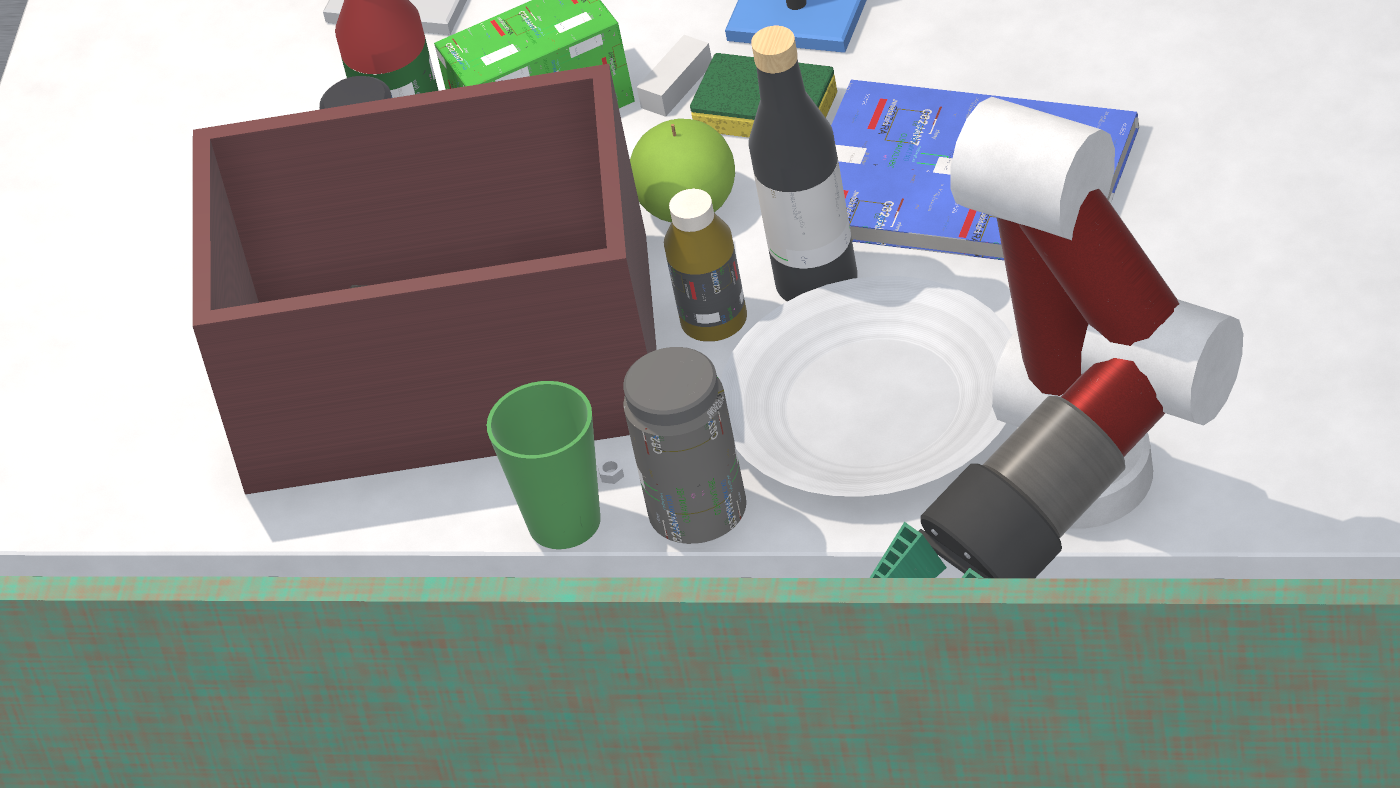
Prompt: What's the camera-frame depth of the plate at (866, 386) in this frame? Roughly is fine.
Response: 11 ft

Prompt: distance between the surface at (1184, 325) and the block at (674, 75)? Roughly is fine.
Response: 2 ft

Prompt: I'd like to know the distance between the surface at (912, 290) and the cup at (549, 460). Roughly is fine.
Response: 1 ft

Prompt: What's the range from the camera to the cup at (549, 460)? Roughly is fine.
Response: 11 ft

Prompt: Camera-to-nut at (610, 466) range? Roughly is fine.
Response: 11 ft

